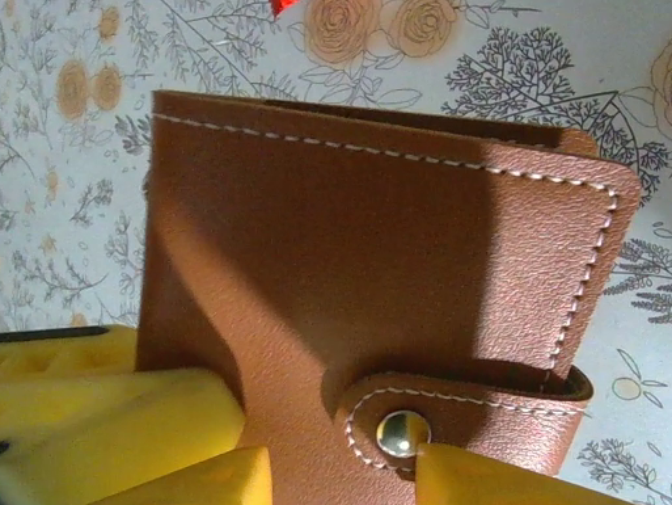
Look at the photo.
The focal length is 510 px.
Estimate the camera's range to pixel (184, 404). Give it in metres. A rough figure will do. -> approximately 0.09 m
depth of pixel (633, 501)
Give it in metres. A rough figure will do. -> approximately 0.17 m
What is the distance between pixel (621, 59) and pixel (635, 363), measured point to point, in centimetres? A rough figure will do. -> approximately 10 cm
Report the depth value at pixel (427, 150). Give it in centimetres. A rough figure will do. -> approximately 8 cm
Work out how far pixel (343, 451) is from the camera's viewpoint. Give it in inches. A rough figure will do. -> approximately 4 in
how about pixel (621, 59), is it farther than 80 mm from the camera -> yes
